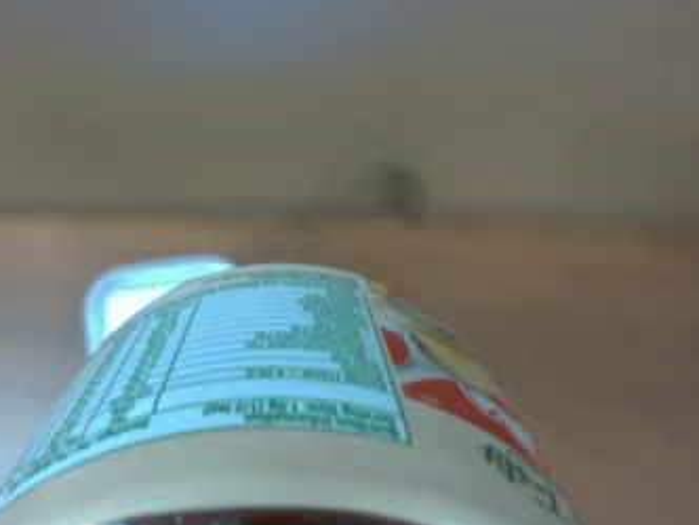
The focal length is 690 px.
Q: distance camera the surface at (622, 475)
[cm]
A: 36.0 cm
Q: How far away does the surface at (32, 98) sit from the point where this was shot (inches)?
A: 14.2 in
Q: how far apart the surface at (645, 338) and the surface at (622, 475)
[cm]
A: 7.8 cm
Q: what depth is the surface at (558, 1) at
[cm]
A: 28.7 cm
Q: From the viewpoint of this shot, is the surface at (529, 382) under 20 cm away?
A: No
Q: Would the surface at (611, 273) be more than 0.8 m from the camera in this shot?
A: No
